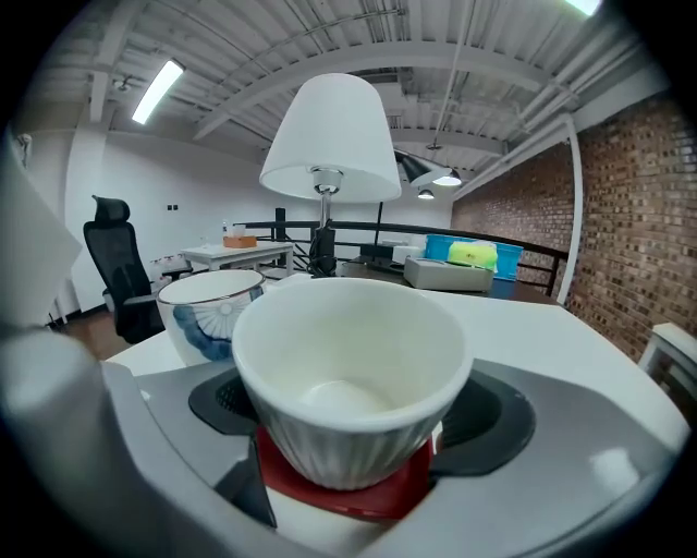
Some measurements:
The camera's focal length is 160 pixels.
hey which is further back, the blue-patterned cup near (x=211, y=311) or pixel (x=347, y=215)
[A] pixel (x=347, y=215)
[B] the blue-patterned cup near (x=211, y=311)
A
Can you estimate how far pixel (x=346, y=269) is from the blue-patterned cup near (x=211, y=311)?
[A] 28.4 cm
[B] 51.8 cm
B
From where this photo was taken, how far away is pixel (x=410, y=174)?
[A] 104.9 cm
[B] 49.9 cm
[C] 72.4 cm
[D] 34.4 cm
B
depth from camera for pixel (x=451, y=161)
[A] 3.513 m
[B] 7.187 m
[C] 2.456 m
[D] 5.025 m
A
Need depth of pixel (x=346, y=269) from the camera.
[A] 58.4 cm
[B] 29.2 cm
A
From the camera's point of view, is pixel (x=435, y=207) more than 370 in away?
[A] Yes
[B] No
B
